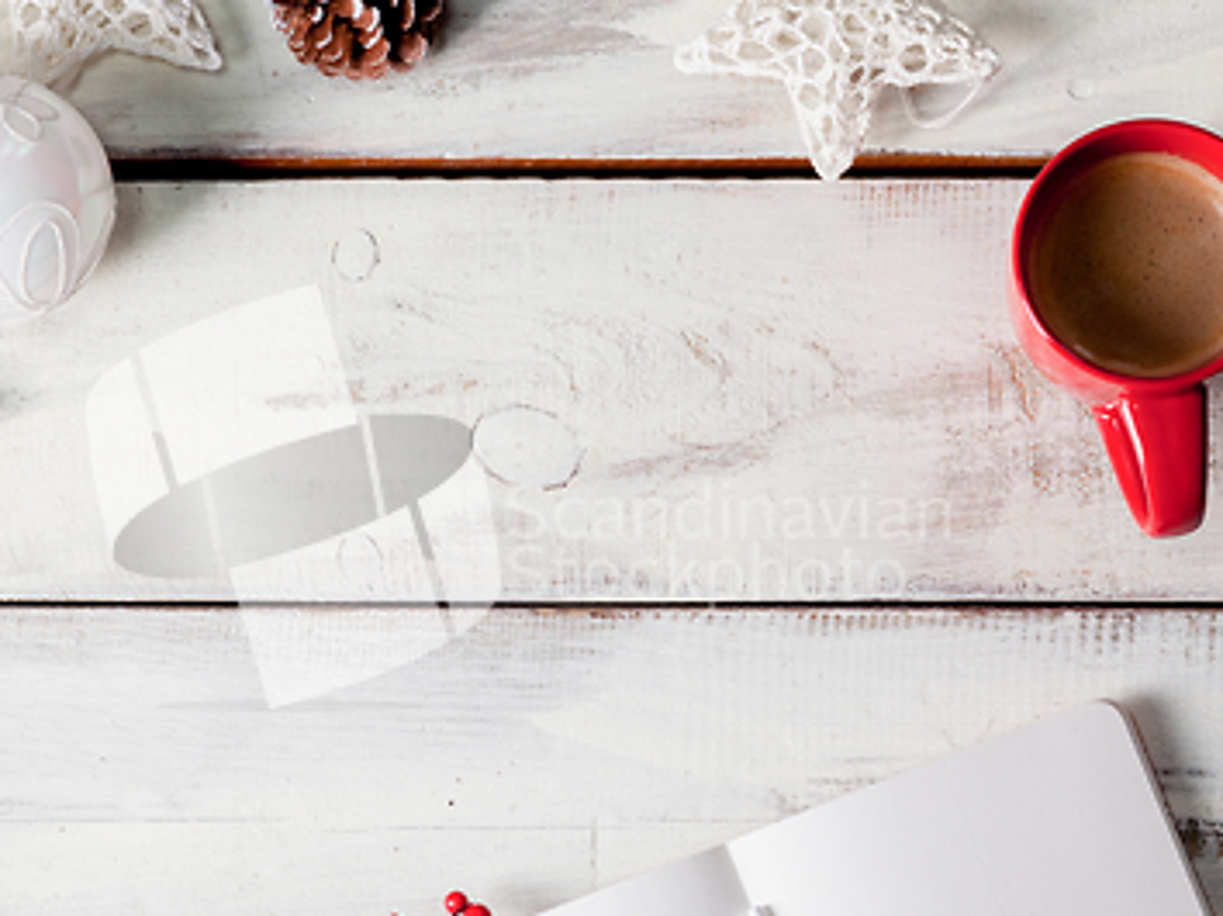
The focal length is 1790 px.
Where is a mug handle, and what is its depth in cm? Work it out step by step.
Position in the image: (1159, 458)
Endpoints: (1148, 395), (1172, 534)
Size in the image = √((1172 - 1148)² + (534 - 395)²) = 141 px
Actual size ≈ 4.5 cm
Depth = focal length · actual size / size in the image = 1790 · 4.5 / 141 = 57.1 cm
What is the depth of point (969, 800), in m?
0.62
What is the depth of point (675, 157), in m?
0.64
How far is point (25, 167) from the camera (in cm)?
57.7
